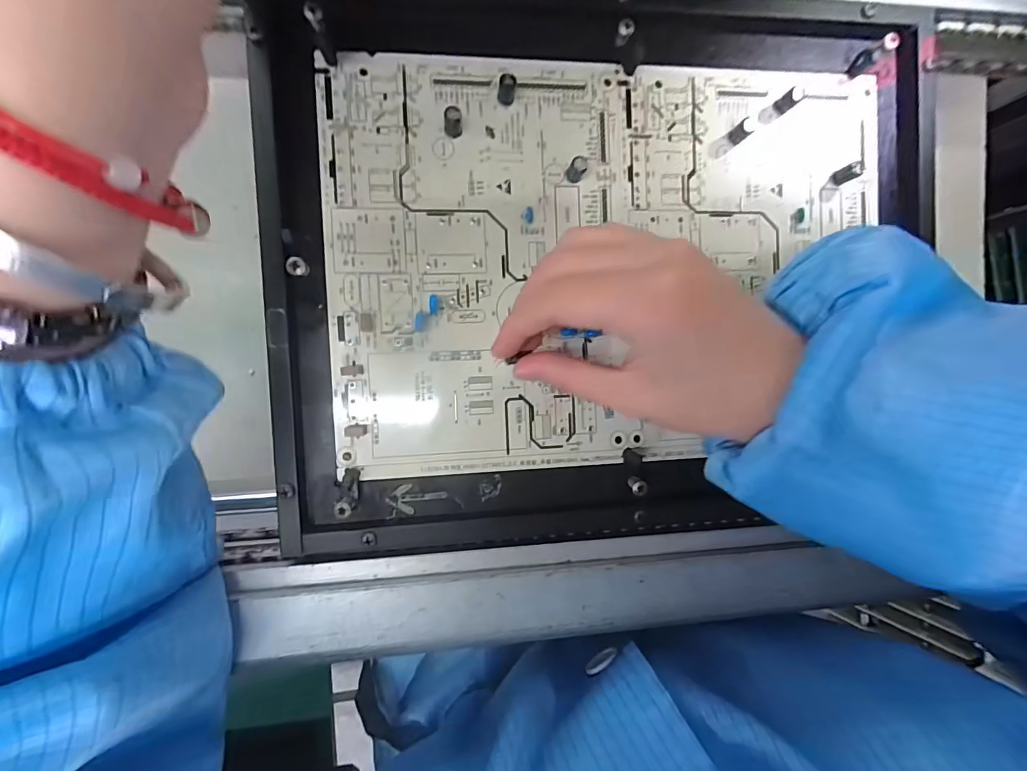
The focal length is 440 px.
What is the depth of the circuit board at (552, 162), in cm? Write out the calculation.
Endpoints: (320, 214), (878, 214)
Real size ≈ 27.9 cm
Size in pixels = 878 - 320 = 558 px
Depth = focal length · real size / size in pixels = 440 · 27.9 / 558 = 22.0 cm
